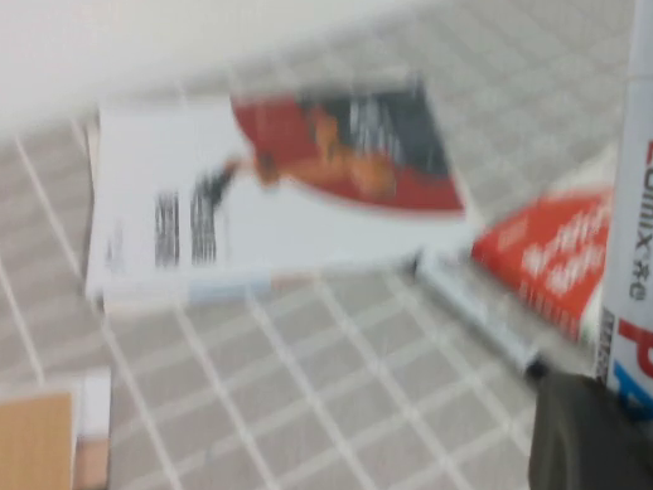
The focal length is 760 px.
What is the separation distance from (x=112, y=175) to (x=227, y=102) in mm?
128

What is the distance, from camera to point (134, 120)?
674 mm

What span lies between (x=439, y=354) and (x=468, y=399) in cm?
3.8

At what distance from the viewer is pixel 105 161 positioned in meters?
0.639

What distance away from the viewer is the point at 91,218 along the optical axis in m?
0.600

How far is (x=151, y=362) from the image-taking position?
1.662 ft

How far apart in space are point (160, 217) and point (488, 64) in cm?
34.3

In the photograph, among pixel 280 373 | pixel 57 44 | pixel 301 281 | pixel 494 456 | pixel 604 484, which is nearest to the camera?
pixel 604 484

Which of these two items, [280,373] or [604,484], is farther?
[280,373]

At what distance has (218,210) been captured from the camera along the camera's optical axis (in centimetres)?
59.7

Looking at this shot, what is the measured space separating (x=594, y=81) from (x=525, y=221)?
0.214m

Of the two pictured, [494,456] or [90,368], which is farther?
[90,368]

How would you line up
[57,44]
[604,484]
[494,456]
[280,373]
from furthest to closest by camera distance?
1. [57,44]
2. [280,373]
3. [494,456]
4. [604,484]

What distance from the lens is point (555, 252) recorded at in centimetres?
54.5

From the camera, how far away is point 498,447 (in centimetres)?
45.6

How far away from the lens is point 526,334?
0.515 metres

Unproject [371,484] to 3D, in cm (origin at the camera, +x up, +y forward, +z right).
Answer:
(-14.0, 44.3, 2.6)

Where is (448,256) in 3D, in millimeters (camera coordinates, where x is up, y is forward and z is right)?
(-8, 563, 90)

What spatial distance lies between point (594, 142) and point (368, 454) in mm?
349

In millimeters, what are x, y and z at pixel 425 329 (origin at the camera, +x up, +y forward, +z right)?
(-58, 520, 68)

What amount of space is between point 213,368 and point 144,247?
0.122 metres

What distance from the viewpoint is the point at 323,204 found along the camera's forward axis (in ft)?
1.974

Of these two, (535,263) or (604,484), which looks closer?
(604,484)
